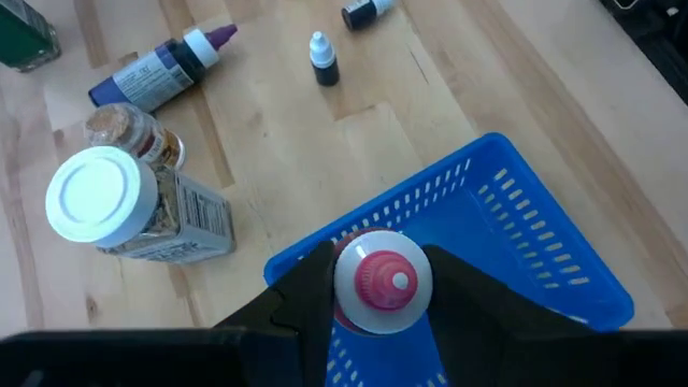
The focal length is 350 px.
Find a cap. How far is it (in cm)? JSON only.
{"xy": [101, 195], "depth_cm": 15.0}
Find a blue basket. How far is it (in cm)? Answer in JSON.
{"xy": [476, 208], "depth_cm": 23.8}
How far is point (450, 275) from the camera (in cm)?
8.2
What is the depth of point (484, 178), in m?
0.220
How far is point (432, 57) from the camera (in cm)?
27.5
